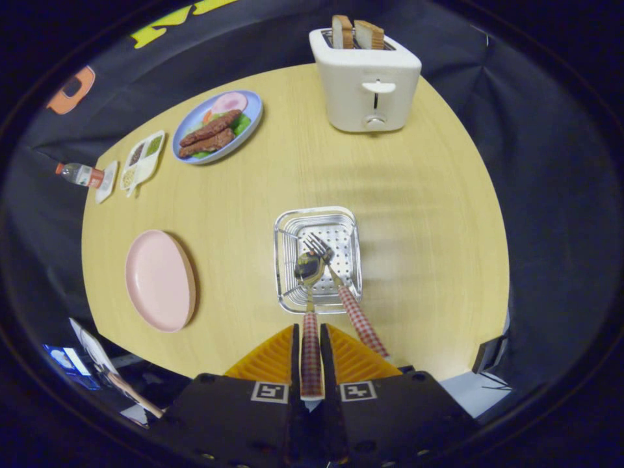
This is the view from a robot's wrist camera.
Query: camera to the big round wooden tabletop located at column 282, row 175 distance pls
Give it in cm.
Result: 30.7
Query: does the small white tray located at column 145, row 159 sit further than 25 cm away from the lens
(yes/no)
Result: Yes
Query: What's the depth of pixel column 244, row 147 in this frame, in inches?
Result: 12.9
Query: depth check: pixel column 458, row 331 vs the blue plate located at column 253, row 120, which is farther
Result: blue plate located at column 253, row 120
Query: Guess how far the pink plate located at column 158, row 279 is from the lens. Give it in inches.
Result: 12.4
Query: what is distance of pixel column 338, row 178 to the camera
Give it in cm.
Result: 29.2
